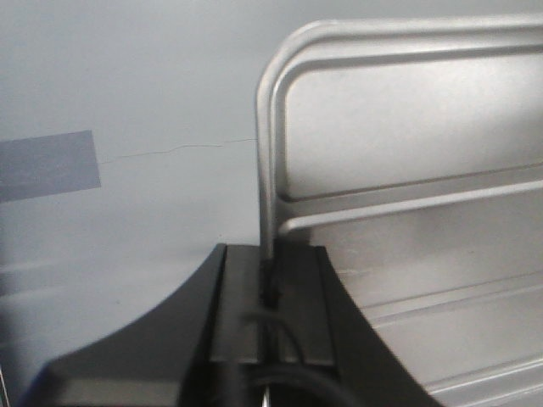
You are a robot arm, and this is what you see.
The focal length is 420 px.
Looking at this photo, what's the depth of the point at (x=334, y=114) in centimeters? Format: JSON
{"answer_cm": 11.8}
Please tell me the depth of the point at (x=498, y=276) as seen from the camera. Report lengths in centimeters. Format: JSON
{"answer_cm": 15.3}
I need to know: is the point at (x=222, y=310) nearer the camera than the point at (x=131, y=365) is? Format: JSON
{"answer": false}
